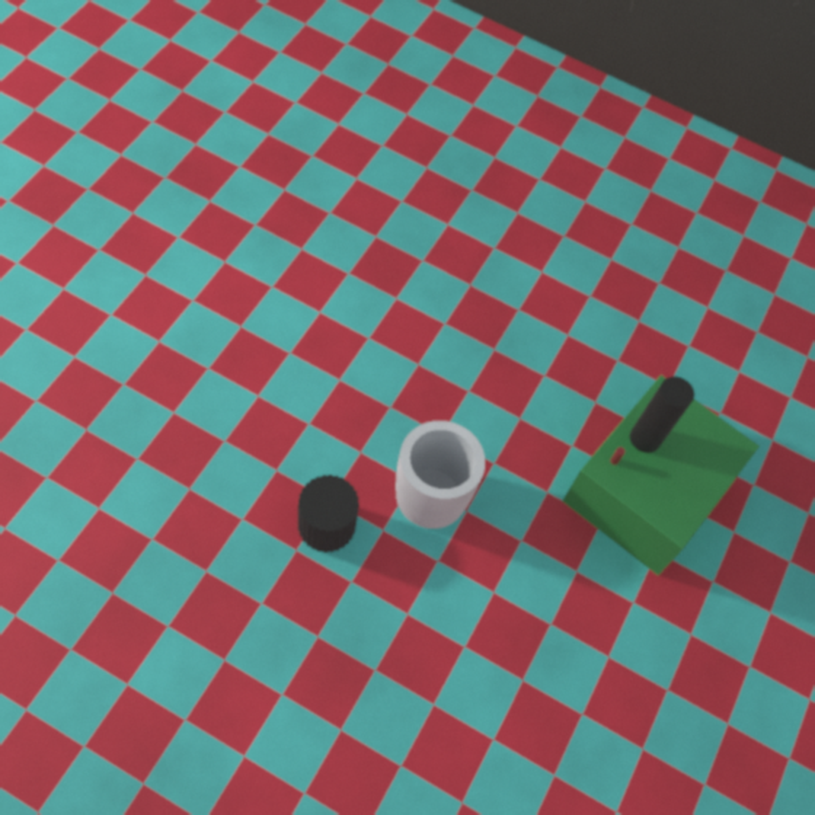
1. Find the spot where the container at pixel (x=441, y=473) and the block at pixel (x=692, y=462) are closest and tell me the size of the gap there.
4.9 centimetres
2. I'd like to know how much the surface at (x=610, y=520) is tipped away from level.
90 degrees
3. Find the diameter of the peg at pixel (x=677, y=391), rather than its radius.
1.7 centimetres
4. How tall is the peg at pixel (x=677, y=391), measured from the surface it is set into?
5.0 centimetres
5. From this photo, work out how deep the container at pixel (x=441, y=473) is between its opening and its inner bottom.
4.3 centimetres
